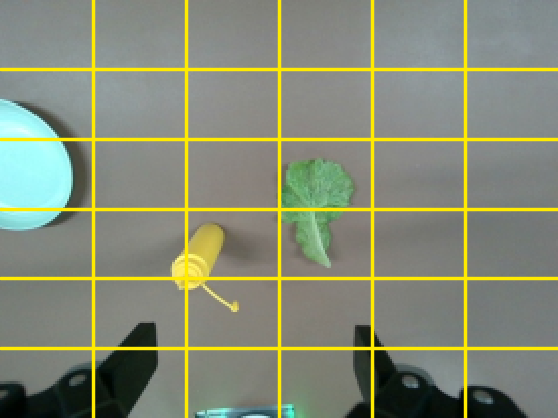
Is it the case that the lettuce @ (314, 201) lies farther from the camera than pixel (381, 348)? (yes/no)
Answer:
yes
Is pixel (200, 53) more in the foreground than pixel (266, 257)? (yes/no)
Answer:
yes
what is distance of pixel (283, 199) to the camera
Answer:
about 54.2 cm
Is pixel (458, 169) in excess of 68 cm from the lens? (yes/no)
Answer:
no
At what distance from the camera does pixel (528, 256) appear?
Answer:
about 57.7 cm
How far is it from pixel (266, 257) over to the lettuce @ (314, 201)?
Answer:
about 13.0 cm
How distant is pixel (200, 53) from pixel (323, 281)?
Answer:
about 41.2 cm
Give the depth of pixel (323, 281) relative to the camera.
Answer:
about 58.7 cm
